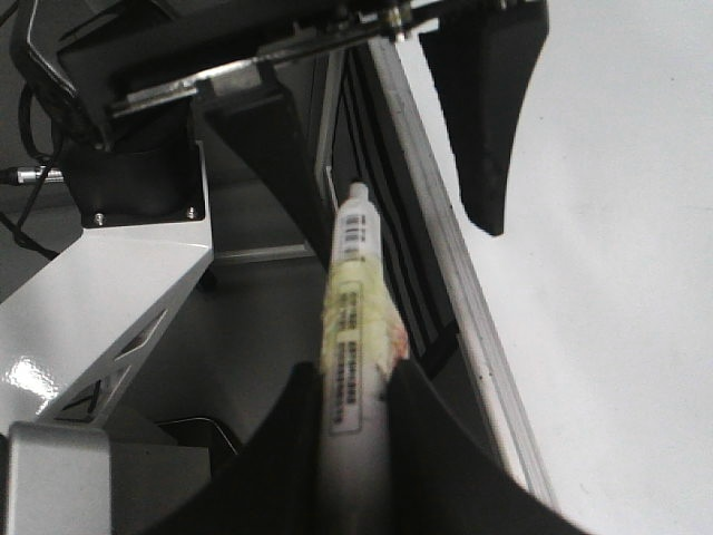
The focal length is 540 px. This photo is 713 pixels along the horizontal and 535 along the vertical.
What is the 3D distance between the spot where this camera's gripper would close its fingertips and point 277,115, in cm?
7.8

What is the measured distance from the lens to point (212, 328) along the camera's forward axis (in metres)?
1.158

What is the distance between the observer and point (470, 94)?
179 mm

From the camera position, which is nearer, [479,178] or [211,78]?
[211,78]

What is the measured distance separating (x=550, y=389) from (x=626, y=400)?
36mm

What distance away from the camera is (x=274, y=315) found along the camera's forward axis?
116.2 cm

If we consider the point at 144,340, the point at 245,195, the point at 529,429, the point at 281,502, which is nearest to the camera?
the point at 281,502

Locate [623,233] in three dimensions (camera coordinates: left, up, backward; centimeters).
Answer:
(-14.4, 1.2, -30.2)

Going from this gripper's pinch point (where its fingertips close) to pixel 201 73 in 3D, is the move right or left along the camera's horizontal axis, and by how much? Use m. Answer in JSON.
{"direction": "left", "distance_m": 0.044}

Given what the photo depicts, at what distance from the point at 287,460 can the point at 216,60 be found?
0.372 ft

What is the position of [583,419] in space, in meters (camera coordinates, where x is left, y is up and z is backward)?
(-0.115, -0.085, -0.285)

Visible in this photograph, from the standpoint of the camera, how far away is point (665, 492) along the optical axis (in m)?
0.260

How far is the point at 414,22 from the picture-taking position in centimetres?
15.7

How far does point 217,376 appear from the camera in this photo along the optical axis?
3.646 feet

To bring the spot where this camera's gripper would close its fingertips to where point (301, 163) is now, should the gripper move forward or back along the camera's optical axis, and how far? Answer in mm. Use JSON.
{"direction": "forward", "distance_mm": 40}

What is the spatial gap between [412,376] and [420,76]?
34.0 cm

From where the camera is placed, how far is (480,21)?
6.28 inches

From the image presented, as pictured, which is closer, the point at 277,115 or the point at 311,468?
the point at 311,468

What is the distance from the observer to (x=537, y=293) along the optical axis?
0.314m

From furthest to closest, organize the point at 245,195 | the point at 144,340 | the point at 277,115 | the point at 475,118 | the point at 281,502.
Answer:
the point at 245,195 > the point at 144,340 > the point at 475,118 > the point at 277,115 > the point at 281,502

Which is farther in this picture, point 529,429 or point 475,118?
point 529,429

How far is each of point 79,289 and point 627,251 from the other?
389mm

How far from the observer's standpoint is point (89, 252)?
0.437m

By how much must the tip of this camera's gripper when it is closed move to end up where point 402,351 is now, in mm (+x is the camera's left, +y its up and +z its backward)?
(-9, 11, -3)

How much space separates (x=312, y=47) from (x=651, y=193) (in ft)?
0.754

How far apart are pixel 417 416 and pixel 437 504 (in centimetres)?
2.2

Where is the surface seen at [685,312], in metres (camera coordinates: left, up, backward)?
(-0.163, -0.029, -0.277)
